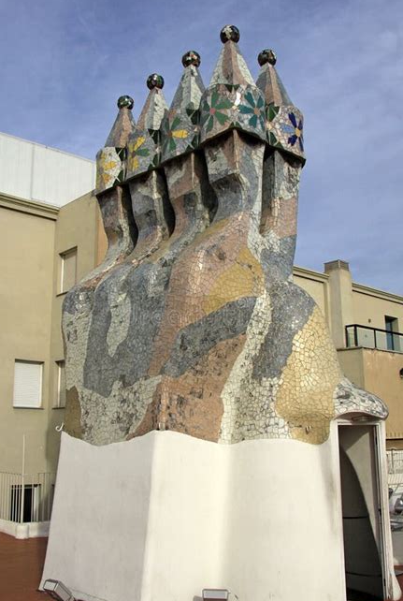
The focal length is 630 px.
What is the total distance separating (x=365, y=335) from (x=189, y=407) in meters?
14.9

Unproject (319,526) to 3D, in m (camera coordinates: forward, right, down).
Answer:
(7.10, 1.33, 2.56)

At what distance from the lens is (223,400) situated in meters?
7.74

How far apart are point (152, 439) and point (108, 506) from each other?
3.91 ft

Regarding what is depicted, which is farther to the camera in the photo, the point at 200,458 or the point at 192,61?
the point at 192,61

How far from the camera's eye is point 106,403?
27.9ft

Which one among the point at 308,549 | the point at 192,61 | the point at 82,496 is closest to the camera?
the point at 308,549

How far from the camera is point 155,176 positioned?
974 centimetres

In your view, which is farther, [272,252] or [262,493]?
[272,252]

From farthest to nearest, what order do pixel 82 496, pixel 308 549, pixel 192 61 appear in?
pixel 192 61, pixel 82 496, pixel 308 549

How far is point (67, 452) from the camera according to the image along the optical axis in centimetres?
892

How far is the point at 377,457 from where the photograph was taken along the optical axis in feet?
26.0

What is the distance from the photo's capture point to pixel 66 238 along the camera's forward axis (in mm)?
18201

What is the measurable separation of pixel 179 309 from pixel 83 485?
271cm

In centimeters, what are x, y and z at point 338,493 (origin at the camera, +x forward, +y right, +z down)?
(725, 158, 223)

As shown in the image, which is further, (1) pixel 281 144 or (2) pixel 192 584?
(1) pixel 281 144

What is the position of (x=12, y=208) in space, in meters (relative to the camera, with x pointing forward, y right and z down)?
(18.21, -5.43, -2.65)

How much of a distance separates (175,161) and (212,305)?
2601mm

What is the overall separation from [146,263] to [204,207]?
3.87 ft

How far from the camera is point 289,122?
918 centimetres

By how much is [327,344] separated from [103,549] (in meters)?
3.74

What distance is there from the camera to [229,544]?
738 cm

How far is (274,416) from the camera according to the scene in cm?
746
